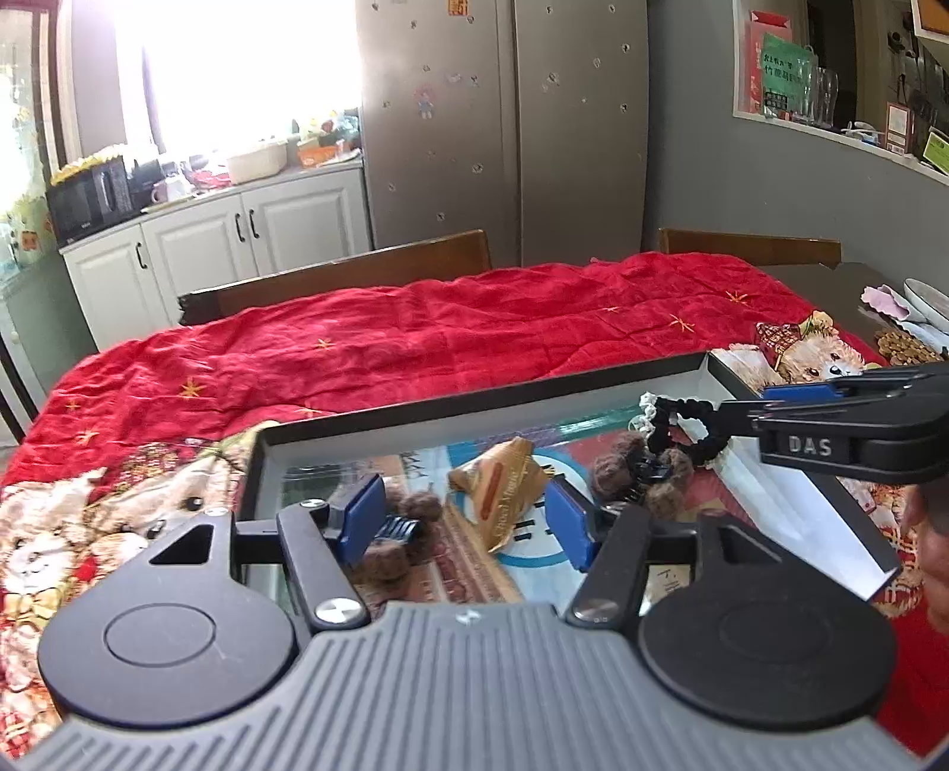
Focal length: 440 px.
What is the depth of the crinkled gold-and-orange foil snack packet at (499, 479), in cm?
22.3
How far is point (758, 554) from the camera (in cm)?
7.1
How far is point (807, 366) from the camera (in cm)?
33.0
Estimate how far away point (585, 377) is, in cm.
28.3
